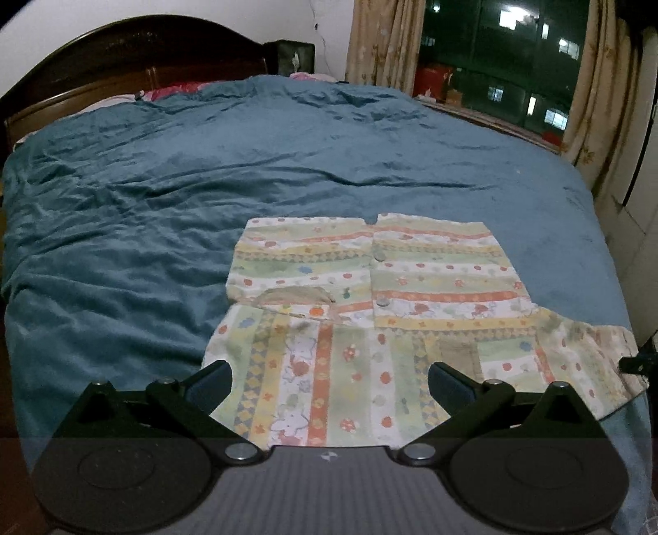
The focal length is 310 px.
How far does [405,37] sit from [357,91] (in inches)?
42.61

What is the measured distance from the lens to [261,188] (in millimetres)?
467

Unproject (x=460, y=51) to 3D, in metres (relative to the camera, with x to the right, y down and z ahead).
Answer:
(1.184, -2.164, 1.958)

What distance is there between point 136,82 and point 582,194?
211.5 centimetres

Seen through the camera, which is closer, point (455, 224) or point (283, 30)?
point (455, 224)

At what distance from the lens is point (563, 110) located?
1.748 m

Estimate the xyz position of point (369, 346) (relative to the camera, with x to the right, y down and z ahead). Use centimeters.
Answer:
(3.0, 4.3, 22.6)

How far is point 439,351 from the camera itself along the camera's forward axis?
23.7 cm

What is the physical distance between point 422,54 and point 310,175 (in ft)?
8.948

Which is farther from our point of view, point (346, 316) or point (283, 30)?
point (283, 30)

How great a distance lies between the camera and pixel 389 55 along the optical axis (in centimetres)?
169.9

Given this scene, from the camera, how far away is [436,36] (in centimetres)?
196.6

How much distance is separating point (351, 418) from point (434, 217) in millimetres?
348

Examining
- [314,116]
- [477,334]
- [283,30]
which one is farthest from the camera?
[283,30]

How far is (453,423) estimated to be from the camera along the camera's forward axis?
0.069 m

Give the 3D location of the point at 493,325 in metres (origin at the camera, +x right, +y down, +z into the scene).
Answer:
(0.153, 0.033, 0.258)

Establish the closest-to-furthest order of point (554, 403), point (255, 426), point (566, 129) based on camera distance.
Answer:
1. point (554, 403)
2. point (255, 426)
3. point (566, 129)

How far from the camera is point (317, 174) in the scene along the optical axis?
50.7 centimetres

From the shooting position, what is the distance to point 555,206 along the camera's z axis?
0.565m

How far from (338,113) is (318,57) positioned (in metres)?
1.675

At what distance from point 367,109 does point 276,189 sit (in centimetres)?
84.1

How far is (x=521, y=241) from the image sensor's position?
0.393 meters

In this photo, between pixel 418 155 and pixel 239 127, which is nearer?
pixel 418 155
